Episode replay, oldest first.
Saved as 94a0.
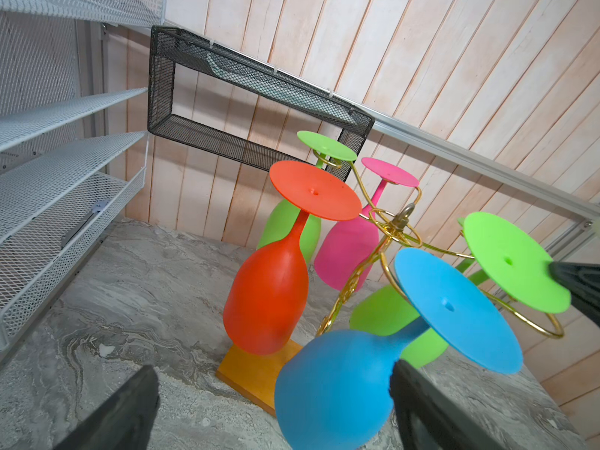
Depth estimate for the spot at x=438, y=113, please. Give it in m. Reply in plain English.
Somewhere near 0.584 m.
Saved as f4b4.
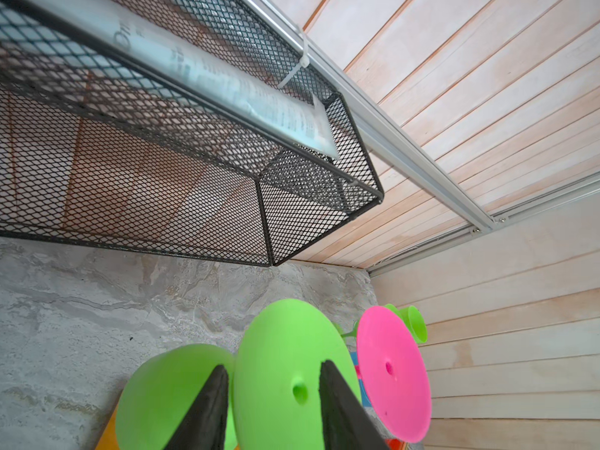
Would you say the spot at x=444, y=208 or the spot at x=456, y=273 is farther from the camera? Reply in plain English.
That's the spot at x=456, y=273.
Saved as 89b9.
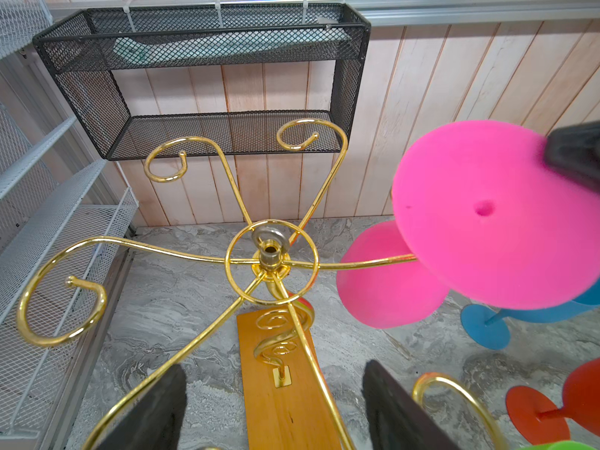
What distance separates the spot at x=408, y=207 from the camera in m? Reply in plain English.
Approximately 0.108 m.
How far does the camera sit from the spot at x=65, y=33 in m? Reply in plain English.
Around 0.256 m.
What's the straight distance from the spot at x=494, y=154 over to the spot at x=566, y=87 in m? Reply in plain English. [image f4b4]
They're about 0.127 m apart.
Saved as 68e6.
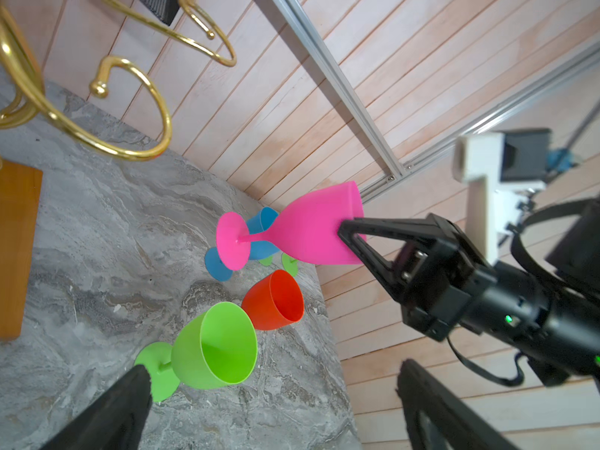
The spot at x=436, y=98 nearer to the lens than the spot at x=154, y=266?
no
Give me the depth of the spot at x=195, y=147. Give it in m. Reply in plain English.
Approximately 0.626 m.
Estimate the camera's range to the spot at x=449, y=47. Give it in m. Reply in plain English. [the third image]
Approximately 0.436 m.
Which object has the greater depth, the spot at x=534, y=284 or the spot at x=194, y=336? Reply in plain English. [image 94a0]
The spot at x=194, y=336 sits farther back.
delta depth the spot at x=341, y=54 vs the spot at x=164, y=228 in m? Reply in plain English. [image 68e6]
The gap is 0.101 m.
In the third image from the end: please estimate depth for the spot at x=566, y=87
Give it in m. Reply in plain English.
Looks like 0.408 m.
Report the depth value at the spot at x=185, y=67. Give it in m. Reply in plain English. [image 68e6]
About 0.490 m from the camera.
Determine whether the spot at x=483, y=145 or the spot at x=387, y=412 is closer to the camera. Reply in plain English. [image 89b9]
That's the spot at x=387, y=412.
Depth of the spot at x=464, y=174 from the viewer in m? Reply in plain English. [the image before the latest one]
Its depth is about 0.116 m.
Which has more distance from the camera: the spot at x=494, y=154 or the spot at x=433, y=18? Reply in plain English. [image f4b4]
The spot at x=494, y=154, by depth.
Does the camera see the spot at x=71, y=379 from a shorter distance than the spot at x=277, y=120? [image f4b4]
no
